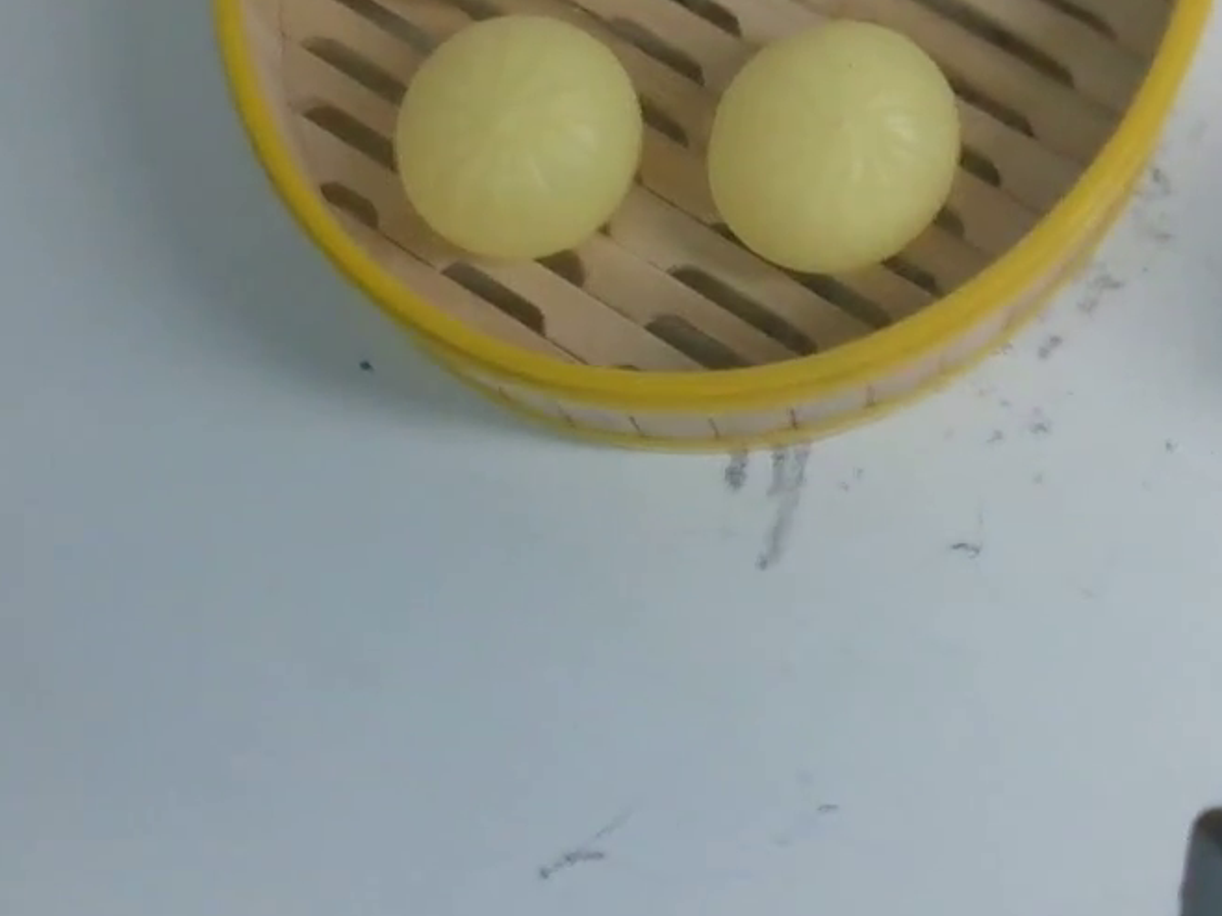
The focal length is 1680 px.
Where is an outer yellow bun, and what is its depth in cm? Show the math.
Position in the image: (839, 106)
Opposite edges: (709, 148), (959, 148)
Apparent size = 959 - 709 = 250 px
Actual size ≈ 5.6 cm
Distance from the camera = focal length · actual size / apparent size = 1680 · 5.6 / 250 = 37.6 cm
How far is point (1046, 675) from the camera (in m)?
0.41
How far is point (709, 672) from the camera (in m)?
0.42
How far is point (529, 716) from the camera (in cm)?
42.4
